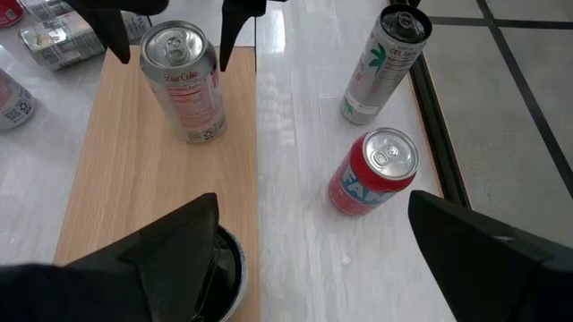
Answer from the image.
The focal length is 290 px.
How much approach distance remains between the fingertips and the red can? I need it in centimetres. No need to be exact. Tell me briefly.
15 cm from the fingertips.
